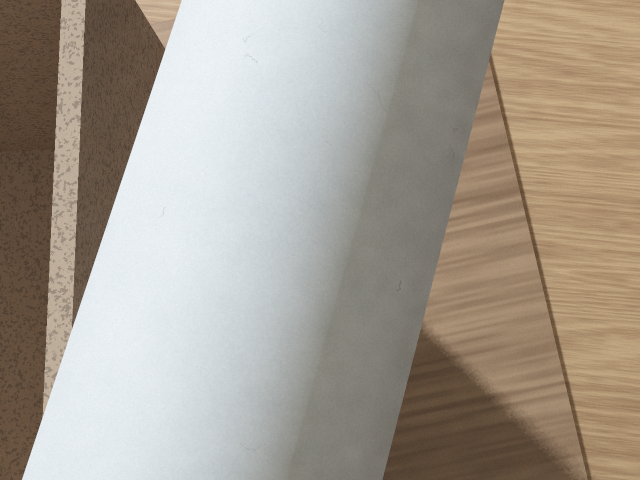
Input: I wonder if the surface at (36, 243) is further away from the camera than the surface at (387, 315).
[a] Yes [b] No
Output: [a]
Input: How far does the surface at (18, 116) lie from the point of view of this shot?
[a] 30 inches [b] 15 inches
Output: [a]
Input: Determine the distance from the surface at (286, 282) to the surface at (56, 43).
[a] 14 inches [b] 7 inches
Output: [a]
Input: From the camera, how far is the surface at (386, 474)?
[a] 14 inches [b] 62 inches [c] 131 inches [d] 29 inches
Output: [d]
Input: Let me know the depth of the surface at (56, 43).
[a] 3 inches [b] 6 inches [c] 26 inches [d] 13 inches
Output: [c]
Input: How do the surface at (17, 270) and the surface at (286, 282) compare, which is closer to the camera?
[a] the surface at (17, 270) [b] the surface at (286, 282)
Output: [b]
Input: dist the surface at (386, 474) to the surface at (387, 315)?
[a] 16 inches [b] 2 inches [c] 8 inches [d] 4 inches
Output: [a]
